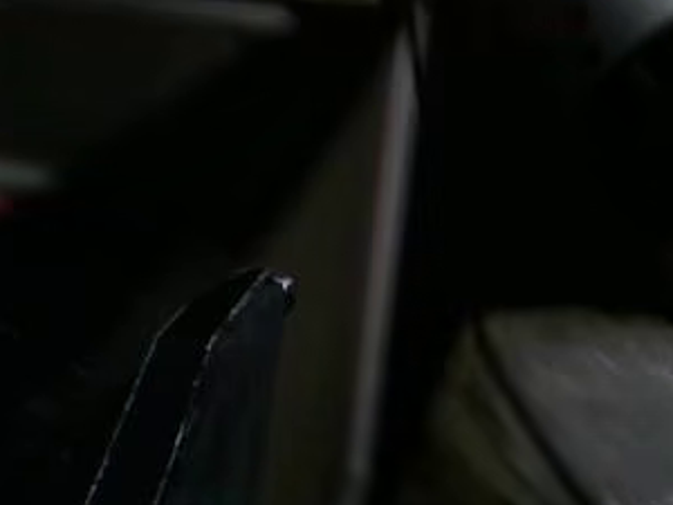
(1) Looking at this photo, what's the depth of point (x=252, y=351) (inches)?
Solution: 3.9 in
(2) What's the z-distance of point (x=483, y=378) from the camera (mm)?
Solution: 862 mm
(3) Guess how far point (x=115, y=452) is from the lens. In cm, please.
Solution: 7.6 cm
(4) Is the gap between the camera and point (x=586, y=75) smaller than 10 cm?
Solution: No
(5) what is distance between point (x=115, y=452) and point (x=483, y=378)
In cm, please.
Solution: 80.8 cm
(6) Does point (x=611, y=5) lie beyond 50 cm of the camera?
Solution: No
